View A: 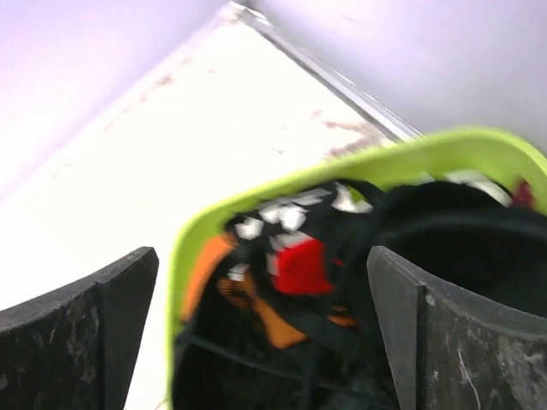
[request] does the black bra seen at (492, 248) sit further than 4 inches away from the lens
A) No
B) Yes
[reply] B)
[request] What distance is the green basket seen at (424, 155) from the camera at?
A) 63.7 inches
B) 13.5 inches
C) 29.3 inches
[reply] B)
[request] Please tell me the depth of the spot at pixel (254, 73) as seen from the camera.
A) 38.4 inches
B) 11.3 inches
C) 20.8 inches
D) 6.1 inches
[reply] C)
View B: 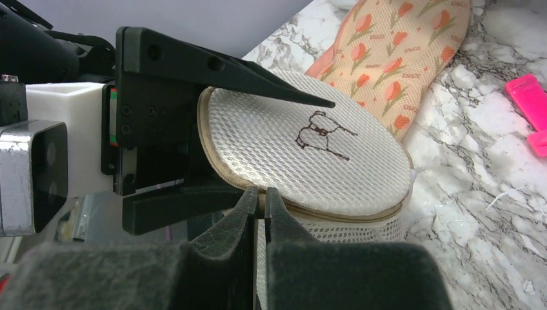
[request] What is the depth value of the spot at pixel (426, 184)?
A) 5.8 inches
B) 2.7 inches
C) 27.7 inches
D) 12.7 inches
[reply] D)
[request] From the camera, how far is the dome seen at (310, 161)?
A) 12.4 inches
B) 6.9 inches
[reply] B)
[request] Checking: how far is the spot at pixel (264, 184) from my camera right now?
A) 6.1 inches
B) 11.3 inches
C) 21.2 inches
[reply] A)
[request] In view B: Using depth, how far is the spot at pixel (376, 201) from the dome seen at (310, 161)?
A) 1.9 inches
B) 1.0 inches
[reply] A)
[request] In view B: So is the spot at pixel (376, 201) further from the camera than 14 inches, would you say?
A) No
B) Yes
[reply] A)
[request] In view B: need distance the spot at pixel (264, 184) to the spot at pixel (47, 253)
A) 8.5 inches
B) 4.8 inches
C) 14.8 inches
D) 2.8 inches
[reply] B)
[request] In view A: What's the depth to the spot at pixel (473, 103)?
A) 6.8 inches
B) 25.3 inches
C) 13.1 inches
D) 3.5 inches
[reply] C)
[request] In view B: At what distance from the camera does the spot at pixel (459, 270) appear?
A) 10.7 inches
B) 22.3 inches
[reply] A)
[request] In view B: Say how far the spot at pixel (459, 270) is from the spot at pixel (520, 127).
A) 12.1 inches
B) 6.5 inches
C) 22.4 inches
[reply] B)
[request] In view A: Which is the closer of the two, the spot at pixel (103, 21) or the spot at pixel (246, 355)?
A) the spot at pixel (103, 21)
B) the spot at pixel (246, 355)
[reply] B)
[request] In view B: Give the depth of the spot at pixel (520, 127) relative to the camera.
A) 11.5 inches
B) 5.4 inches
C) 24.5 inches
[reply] A)
